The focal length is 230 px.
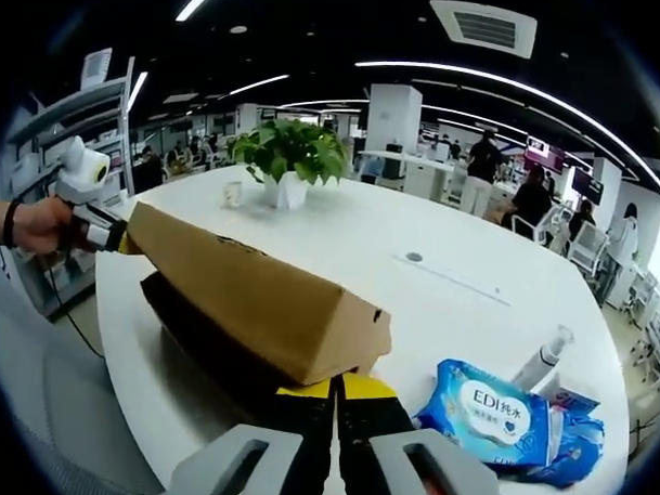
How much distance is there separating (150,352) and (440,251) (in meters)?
0.64

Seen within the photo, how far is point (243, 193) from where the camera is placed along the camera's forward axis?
0.91 m

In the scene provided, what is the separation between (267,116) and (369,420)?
7.09 m

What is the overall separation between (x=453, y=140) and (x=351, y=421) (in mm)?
6802

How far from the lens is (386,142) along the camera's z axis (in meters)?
4.96

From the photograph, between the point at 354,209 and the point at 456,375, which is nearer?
the point at 456,375

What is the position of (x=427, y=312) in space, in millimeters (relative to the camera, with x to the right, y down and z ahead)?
(162, 106, 345)

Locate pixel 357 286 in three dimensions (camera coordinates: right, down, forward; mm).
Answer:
(48, 69, 401)

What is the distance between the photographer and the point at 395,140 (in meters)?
4.85

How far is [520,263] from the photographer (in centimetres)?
52.4

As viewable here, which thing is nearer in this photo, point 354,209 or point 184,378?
point 184,378

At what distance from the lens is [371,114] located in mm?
4924

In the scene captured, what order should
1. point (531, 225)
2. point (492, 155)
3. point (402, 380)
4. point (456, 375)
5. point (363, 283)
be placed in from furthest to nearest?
point (492, 155)
point (531, 225)
point (363, 283)
point (402, 380)
point (456, 375)

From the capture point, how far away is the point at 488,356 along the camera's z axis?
0.837 ft

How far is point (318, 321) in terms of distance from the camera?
0.09 metres

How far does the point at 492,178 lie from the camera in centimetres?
210.3

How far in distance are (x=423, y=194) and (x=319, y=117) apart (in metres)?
4.42

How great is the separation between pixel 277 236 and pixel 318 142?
30.0 centimetres

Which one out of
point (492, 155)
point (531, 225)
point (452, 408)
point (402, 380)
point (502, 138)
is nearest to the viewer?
point (452, 408)

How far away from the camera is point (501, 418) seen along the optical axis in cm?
13.6

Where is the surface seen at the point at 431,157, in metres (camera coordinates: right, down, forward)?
(2.338, -2.135, 4.681)

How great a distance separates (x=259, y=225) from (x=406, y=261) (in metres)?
0.40

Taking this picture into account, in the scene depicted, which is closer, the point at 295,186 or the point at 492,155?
the point at 295,186
